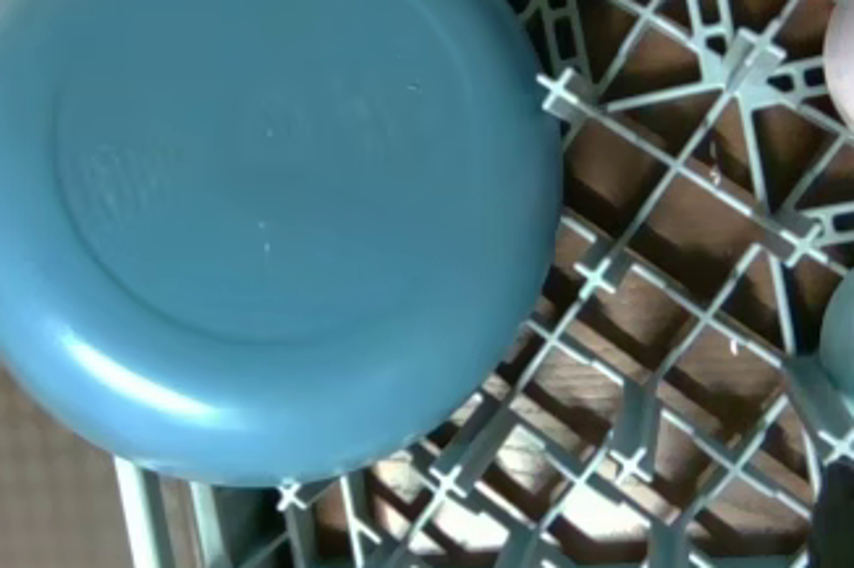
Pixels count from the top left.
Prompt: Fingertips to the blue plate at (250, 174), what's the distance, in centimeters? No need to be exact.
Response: roughly 16 cm

